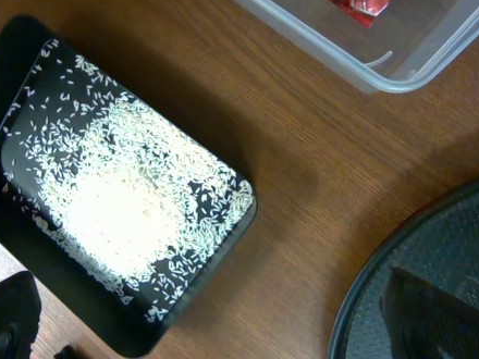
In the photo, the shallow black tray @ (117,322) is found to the left of the gripper.
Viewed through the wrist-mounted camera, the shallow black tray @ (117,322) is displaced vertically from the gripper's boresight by 20 cm down.
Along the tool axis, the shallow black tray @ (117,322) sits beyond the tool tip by 15 cm.
